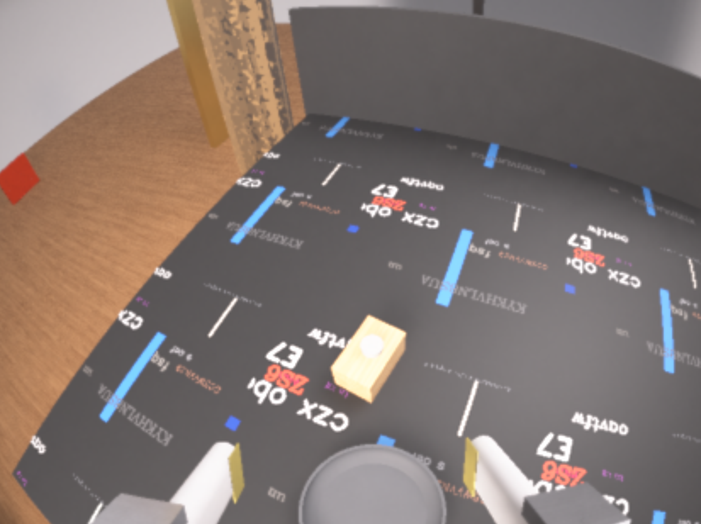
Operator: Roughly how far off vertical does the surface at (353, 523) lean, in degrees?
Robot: About 90 degrees.
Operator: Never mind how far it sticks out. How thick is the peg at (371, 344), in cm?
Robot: About 2.3 centimetres.
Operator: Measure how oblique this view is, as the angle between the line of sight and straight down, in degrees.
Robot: About 42 degrees.
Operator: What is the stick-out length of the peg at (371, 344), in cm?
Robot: About 0.8 centimetres.
